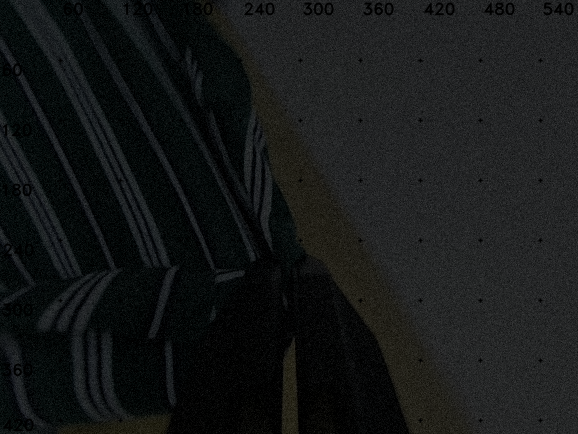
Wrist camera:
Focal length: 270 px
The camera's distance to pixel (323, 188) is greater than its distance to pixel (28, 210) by 0.44 metres.
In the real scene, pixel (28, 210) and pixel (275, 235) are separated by 0.15 metres, point to point.
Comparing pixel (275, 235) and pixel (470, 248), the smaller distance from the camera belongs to pixel (275, 235).
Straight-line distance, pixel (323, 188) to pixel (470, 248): 0.29 metres.
